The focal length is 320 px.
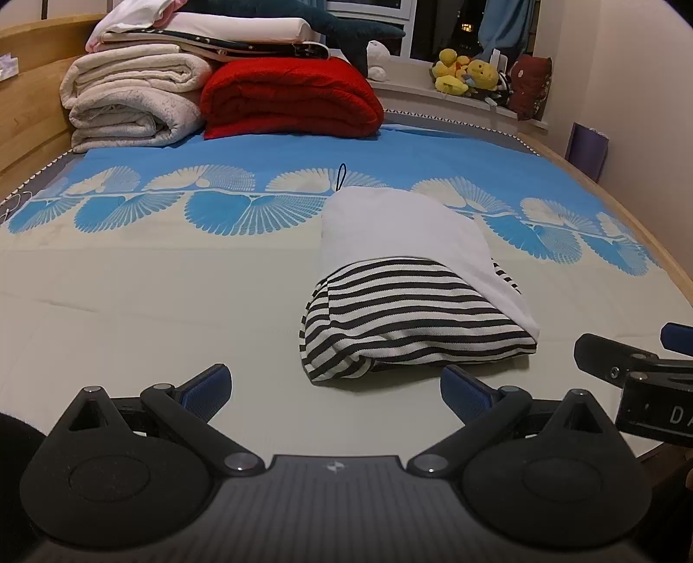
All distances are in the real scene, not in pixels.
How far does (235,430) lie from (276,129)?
2.996 ft

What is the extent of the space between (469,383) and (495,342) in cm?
23.1

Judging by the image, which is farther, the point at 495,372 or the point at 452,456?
the point at 495,372

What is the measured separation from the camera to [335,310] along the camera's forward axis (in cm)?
31.1

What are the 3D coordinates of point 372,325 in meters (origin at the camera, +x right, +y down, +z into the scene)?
(0.031, 0.032, 0.295)

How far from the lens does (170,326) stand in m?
0.349

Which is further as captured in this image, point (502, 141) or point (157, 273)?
point (502, 141)

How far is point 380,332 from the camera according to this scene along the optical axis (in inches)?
11.53

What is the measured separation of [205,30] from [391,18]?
1.559 m

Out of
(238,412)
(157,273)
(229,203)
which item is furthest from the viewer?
(229,203)

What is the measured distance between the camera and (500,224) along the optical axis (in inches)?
23.63

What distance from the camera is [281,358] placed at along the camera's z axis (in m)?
0.331

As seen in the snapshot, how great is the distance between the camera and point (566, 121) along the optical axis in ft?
3.772

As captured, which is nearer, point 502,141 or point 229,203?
point 229,203

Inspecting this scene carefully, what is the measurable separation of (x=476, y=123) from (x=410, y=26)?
1080mm

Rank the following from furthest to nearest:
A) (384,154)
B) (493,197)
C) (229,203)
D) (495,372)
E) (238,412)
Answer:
(384,154), (493,197), (229,203), (495,372), (238,412)

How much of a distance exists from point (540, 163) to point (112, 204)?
1.443m

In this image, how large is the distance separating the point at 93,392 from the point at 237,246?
0.416m

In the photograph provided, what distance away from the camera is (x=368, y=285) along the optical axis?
0.326 meters

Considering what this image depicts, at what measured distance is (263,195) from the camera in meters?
0.604

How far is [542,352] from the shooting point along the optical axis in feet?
1.176

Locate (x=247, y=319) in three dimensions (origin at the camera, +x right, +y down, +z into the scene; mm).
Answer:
(-106, 33, 367)

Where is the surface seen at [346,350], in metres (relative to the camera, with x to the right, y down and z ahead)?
(0.007, 0.053, 0.287)
